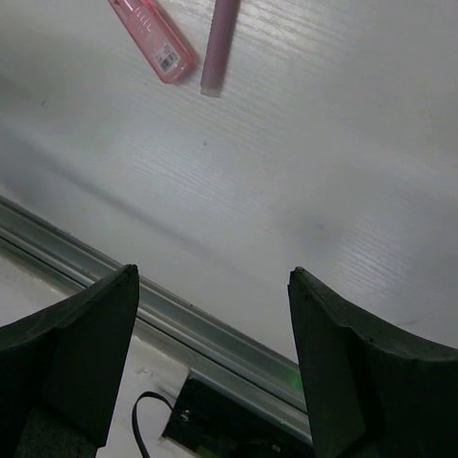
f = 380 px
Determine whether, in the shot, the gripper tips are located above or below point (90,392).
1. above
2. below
1
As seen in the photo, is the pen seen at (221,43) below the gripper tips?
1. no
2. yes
1
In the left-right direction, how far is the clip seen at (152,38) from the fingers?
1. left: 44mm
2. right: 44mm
1
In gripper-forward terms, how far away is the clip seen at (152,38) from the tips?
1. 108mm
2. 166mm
2
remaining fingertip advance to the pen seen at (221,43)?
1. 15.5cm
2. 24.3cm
1
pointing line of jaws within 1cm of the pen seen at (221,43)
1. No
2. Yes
1
